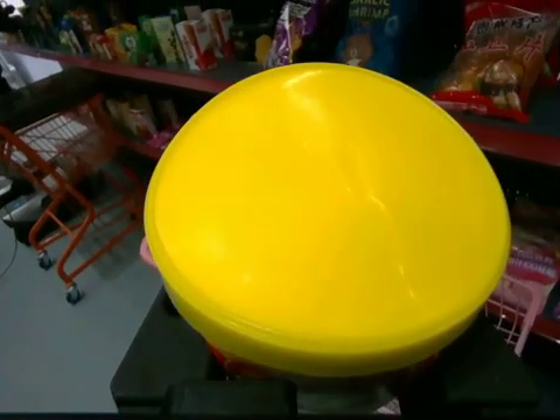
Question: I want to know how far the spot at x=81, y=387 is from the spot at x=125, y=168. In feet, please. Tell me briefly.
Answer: Around 4.2 feet.

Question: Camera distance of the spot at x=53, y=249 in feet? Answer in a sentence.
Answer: That's 6.7 feet.

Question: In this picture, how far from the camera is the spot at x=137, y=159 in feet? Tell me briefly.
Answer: About 7.7 feet.

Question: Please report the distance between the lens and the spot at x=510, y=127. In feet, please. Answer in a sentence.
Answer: I'd say 2.0 feet.

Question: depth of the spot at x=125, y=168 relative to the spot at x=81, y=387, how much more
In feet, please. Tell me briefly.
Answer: Something like 2.8 feet.

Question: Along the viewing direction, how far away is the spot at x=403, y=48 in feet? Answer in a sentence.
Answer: The spot at x=403, y=48 sits about 2.6 feet away.

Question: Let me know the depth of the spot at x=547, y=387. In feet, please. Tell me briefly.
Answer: Close to 3.3 feet.

